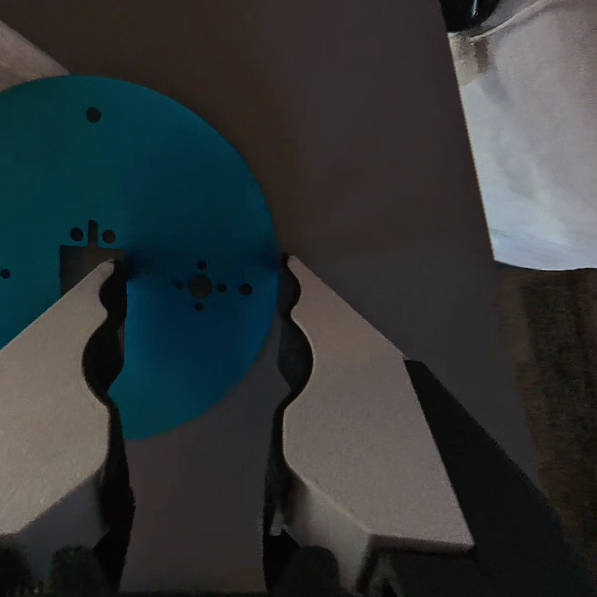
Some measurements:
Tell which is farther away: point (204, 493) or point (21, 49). Point (204, 493)
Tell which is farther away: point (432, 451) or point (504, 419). Point (504, 419)
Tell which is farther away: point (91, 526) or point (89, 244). Point (89, 244)
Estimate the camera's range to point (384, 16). About 14.5 cm
